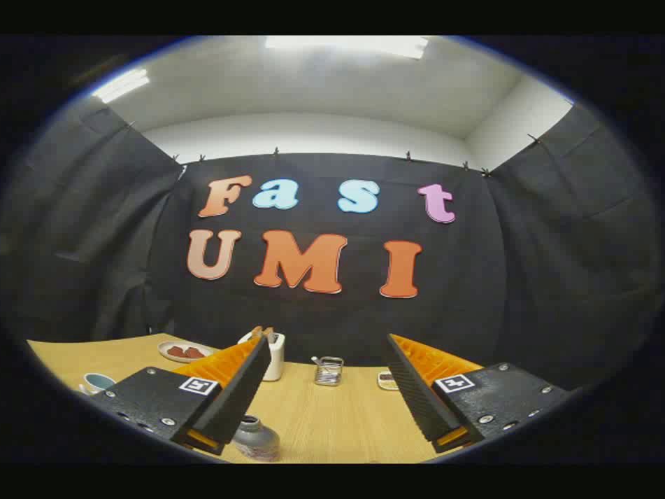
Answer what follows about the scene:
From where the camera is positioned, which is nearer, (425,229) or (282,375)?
(282,375)

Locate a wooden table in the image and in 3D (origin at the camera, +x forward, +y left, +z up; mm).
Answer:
[342, 418], at (412, -32, -473)

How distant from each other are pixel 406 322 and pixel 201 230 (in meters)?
1.078

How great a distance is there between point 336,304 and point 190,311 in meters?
0.715

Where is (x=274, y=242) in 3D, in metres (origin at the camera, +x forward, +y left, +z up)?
(0.974, 0.252, 0.036)

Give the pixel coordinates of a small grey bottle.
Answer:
(256, 438)

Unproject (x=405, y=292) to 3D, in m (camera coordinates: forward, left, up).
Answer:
(0.918, -0.309, -0.203)

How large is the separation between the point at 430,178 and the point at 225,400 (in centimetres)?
120.5

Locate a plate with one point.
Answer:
(184,352)

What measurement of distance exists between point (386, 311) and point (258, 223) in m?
0.712

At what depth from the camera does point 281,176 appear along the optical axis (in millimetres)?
1048

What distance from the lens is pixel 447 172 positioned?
1.036m

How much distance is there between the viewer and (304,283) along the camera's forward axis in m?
0.937

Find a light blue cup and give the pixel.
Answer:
(96, 381)

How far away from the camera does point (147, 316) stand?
2.763 ft

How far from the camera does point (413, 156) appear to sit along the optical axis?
1281 millimetres

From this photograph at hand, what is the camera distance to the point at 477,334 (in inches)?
32.94

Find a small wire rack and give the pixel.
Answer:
(329,371)

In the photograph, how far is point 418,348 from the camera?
0.113 meters

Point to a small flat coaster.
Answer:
[387,379]

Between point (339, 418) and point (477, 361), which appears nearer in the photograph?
point (339, 418)

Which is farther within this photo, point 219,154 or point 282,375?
point 219,154

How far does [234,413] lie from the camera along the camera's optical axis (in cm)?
6.5
